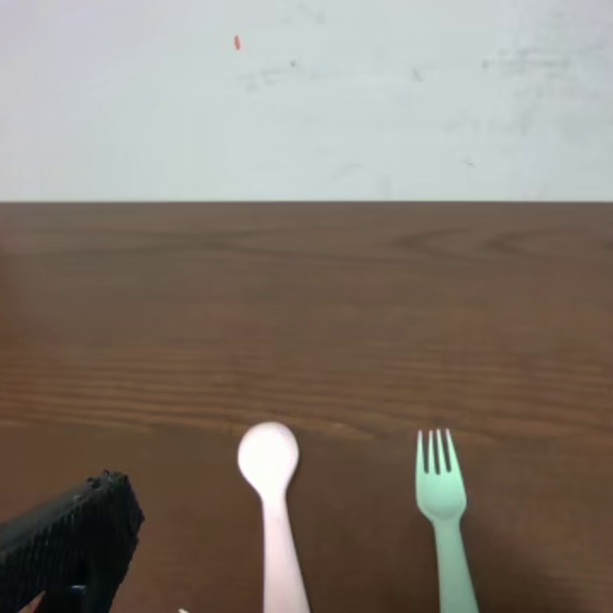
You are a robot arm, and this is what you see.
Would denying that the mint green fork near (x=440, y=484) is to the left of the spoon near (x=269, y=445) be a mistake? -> No.
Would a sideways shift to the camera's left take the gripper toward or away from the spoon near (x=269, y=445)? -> Toward.
